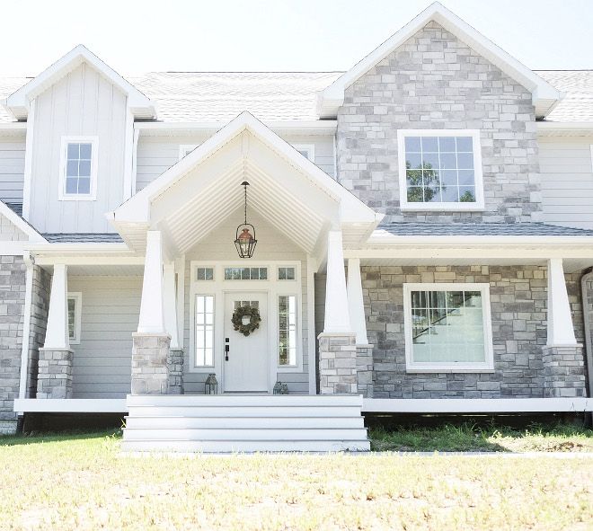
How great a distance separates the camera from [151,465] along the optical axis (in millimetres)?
6844

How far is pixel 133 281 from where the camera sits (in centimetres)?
1305

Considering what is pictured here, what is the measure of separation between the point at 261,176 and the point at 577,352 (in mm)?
5744

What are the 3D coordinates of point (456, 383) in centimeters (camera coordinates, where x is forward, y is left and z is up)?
(1212, -270, -198)

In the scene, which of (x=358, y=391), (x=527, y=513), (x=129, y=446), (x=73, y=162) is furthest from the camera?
(x=73, y=162)

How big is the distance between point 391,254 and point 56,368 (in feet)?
18.6

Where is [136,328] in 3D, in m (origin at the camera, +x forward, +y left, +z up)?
(12.83, 2.86, -1.12)

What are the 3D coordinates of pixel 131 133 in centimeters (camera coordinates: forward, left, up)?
(1327, 304, 244)

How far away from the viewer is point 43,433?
1163 cm

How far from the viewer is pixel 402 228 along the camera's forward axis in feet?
39.9

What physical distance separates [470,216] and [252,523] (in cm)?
899

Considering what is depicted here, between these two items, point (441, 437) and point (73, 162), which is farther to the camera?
point (73, 162)

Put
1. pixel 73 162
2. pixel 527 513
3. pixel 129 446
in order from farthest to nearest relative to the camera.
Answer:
pixel 73 162 > pixel 129 446 > pixel 527 513

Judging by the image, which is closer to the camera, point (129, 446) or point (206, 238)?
point (129, 446)

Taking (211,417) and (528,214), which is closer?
(211,417)

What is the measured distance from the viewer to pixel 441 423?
11.5 meters

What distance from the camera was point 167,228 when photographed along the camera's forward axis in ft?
34.7

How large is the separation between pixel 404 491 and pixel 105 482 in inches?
97.7

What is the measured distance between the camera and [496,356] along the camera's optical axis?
12.2 m

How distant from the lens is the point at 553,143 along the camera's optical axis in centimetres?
1364

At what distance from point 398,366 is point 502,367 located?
5.79ft

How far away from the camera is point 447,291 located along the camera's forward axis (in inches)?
494

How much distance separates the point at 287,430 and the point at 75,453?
8.14ft
